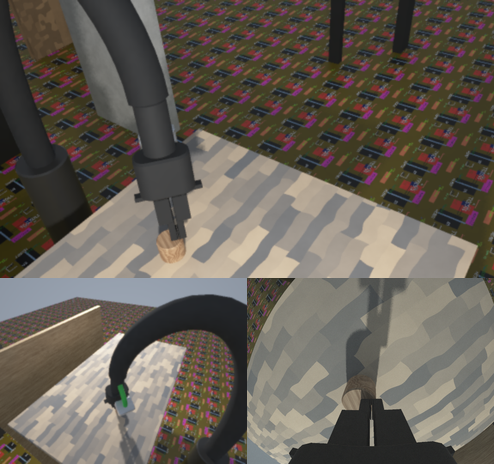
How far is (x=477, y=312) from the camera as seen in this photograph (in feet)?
0.344

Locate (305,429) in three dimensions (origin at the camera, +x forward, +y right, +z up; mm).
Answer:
(194, -128, -114)

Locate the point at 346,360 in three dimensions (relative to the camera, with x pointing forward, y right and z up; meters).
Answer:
(0.138, -0.028, 0.012)

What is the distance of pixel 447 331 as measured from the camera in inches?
4.72

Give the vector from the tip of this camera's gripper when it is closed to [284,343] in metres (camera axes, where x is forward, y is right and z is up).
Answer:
(0.008, -0.116, 0.072)

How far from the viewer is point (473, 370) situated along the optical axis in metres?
0.139

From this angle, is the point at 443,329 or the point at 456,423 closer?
the point at 443,329

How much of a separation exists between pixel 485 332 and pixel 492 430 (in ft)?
1.522

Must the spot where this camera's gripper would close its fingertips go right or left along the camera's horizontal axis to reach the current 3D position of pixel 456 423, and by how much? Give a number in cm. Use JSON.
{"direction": "right", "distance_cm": 17.0}

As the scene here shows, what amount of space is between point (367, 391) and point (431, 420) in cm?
13.9

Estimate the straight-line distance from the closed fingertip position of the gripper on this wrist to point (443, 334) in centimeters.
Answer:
11.7

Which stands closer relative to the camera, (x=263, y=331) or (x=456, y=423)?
(x=263, y=331)

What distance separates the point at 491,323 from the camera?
0.352 ft

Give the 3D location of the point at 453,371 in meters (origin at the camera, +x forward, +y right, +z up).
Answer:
(0.140, 0.115, -0.001)

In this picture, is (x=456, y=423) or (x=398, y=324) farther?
(x=456, y=423)

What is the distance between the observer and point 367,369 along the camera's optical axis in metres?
0.142

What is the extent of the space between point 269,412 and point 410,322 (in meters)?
0.305

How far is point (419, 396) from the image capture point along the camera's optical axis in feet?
0.512

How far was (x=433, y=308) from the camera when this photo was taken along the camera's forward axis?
0.110m

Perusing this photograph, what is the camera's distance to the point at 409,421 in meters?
0.176

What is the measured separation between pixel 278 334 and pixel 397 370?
6.42 inches

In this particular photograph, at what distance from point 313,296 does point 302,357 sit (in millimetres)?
75

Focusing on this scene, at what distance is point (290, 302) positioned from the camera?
10.8 cm

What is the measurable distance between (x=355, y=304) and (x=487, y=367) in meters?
0.223
